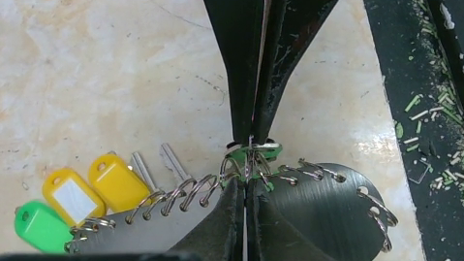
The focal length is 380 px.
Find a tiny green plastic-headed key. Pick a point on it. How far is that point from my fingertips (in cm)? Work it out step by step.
Where the fingertips would meet: at (247, 190), depth ≈ 14.9 cm
Tiny green plastic-headed key: at (39, 225), depth ≈ 21.3 cm
Ahead = object depth − fingertip depth = 21.3 − 14.9 = 6.4 cm
Right of the fingertips ≈ -11.8 cm
Down from the fingertips ≈ 2.9 cm
Straight-line distance = √(ahead² + right² + down²) = √(6.4² + (-11.8)² + 2.9²) = 13.7 cm
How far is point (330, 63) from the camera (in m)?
0.22
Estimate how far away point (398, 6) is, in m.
0.25
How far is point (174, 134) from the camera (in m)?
0.22
